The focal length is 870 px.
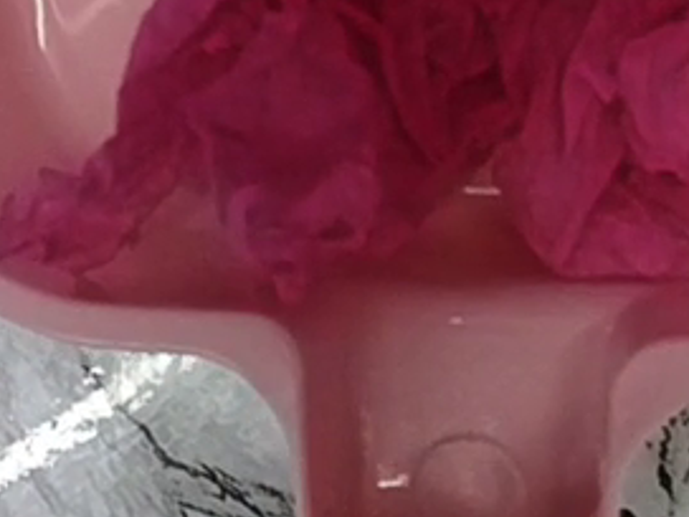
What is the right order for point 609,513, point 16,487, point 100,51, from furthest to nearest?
point 16,487 > point 100,51 > point 609,513

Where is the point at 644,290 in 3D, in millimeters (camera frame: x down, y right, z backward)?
(3, 26, -74)

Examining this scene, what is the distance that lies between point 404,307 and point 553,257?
0.053 ft

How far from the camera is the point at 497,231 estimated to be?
84 millimetres

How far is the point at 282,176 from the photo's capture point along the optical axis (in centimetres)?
7.3

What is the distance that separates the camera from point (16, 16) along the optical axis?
0.334 feet

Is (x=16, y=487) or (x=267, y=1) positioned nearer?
(x=267, y=1)

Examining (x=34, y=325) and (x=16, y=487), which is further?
(x=16, y=487)

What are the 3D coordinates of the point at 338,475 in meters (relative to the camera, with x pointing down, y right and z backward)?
(0.018, -0.001, -0.071)

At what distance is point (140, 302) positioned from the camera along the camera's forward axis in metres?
0.073

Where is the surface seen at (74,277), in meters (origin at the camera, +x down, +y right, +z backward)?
(0.002, -0.025, -0.078)

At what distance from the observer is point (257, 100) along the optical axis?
0.074m

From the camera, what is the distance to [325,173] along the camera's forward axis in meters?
0.072

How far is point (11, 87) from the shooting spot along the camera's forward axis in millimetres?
100

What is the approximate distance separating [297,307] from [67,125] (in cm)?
4.9

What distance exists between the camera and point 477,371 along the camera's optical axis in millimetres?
70

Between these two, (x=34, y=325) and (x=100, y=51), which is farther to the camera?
(x=100, y=51)

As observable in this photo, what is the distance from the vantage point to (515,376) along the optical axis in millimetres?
69

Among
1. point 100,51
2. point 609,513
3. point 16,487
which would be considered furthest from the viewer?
point 16,487
